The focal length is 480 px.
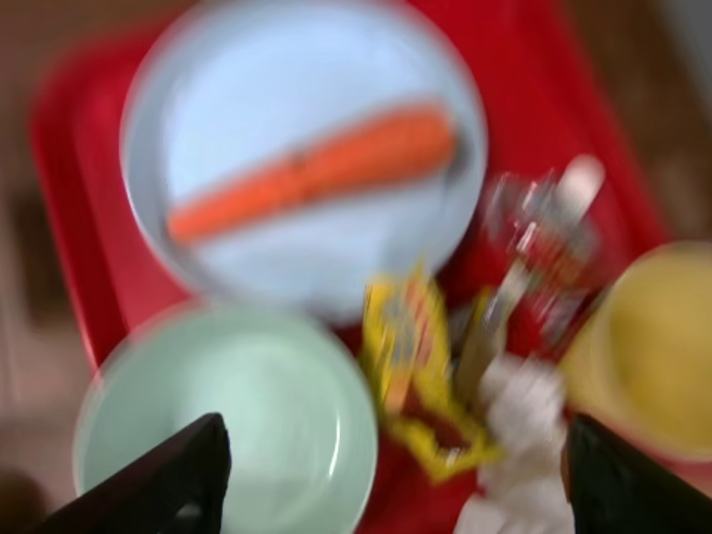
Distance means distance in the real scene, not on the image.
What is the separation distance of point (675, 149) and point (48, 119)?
351 mm

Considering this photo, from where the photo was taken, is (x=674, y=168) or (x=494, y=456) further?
(x=674, y=168)

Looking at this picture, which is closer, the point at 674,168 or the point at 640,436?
the point at 640,436

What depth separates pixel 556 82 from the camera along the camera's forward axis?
0.275 metres

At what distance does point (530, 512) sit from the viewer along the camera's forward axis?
18.2cm

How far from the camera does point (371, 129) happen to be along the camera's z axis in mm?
228

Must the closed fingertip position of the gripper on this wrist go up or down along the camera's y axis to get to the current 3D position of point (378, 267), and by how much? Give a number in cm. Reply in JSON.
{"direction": "up", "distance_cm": 3.4}

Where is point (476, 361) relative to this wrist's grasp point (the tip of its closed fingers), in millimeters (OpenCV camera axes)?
(37, 1, 81)

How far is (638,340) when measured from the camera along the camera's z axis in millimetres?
231

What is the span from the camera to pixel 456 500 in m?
0.232

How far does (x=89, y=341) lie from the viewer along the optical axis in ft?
0.768

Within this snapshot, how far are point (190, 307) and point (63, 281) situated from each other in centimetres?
6.6

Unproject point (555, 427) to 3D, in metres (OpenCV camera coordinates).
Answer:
(0.077, 0.062, 0.179)

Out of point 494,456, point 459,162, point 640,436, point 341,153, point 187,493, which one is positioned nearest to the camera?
point 187,493

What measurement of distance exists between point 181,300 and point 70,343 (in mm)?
57

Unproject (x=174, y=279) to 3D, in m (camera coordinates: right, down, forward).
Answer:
(-0.092, 0.006, 0.254)

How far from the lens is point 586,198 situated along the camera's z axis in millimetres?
253

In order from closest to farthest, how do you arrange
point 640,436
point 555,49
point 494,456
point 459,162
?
point 640,436
point 494,456
point 459,162
point 555,49

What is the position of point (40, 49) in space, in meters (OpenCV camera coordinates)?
(-0.173, -0.120, 0.281)

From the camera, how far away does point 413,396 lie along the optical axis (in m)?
0.196

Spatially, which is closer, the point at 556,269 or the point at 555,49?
the point at 556,269

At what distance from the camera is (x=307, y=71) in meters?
0.272

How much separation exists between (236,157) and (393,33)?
110 millimetres

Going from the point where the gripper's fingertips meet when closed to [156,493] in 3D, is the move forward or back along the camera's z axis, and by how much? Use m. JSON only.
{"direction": "back", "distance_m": 0.024}

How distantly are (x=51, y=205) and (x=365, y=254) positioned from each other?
155 millimetres

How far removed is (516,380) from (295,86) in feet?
0.645

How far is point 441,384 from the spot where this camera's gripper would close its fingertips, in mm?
89
